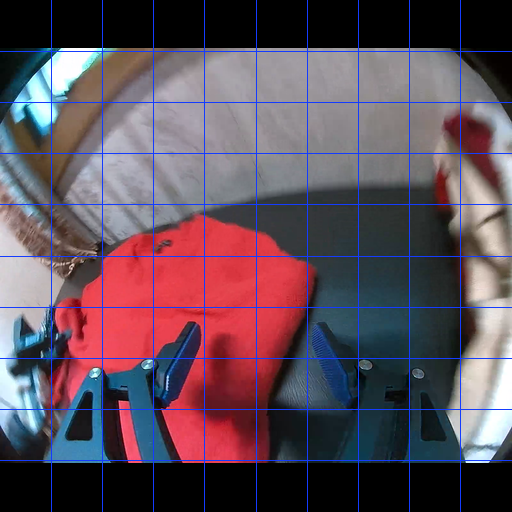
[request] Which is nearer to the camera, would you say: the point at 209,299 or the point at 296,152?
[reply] The point at 209,299 is closest.
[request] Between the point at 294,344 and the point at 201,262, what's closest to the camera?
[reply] Closer: the point at 294,344
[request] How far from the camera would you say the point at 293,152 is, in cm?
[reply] Its depth is about 23.1 cm.
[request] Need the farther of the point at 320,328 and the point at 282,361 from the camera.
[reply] That's the point at 282,361.
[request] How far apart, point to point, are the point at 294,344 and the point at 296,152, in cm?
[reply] Looks like 23.6 cm.
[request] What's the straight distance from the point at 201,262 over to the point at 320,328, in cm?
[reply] Best guess: 16.3 cm.
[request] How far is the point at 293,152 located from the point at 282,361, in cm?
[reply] ~25.1 cm
